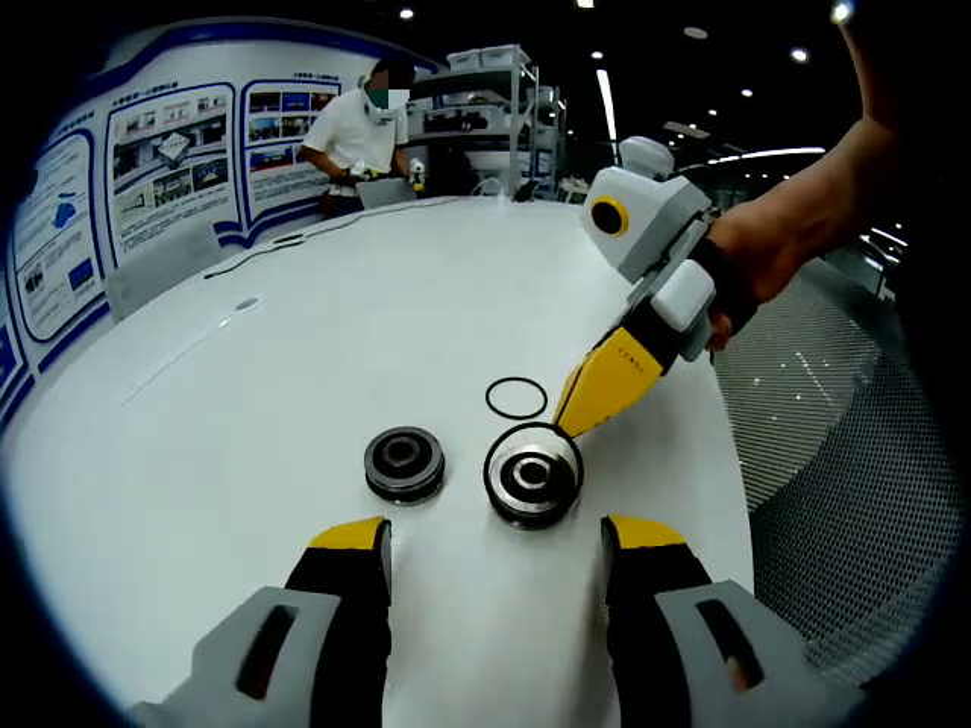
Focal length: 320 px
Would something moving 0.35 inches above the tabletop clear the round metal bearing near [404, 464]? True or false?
False.
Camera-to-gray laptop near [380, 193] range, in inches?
The camera sees the gray laptop near [380, 193] at a depth of 55.0 inches.
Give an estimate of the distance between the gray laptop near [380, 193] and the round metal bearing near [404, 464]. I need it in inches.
From the gray laptop near [380, 193] to the round metal bearing near [404, 464] it is 65.5 inches.
